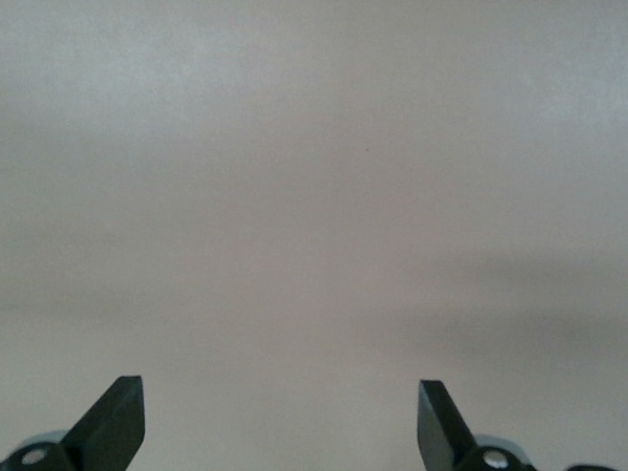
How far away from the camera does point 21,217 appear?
0.585 m

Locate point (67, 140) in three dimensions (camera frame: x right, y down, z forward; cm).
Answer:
(-30.0, -11.5, 56.1)

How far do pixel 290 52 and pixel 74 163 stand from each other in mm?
295

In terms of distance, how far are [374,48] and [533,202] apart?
0.255m

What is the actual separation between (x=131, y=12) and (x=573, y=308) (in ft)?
2.065

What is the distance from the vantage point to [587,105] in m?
0.516

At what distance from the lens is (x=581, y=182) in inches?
21.03

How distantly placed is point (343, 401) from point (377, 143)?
33.2cm

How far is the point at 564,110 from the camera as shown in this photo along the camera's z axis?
20.40 inches

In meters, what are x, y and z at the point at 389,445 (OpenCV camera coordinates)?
(0.099, 0.275, 0.620)

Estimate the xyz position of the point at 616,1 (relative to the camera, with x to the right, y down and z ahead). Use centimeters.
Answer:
(32.8, -25.3, 49.1)

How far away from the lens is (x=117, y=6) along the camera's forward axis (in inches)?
20.60

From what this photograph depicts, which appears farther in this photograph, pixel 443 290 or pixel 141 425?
pixel 443 290

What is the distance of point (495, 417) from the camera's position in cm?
60.2

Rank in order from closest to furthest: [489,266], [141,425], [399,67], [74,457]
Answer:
[74,457]
[141,425]
[399,67]
[489,266]

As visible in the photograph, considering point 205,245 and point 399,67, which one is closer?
point 399,67

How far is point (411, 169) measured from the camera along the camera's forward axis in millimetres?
544

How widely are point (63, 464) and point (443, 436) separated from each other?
0.299 feet

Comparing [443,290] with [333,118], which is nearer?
[333,118]

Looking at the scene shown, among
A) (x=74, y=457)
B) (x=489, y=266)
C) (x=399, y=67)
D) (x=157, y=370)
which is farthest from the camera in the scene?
(x=157, y=370)

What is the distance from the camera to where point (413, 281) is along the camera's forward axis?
0.572 metres

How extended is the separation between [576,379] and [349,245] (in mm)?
332

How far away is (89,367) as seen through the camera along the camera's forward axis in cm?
62.2
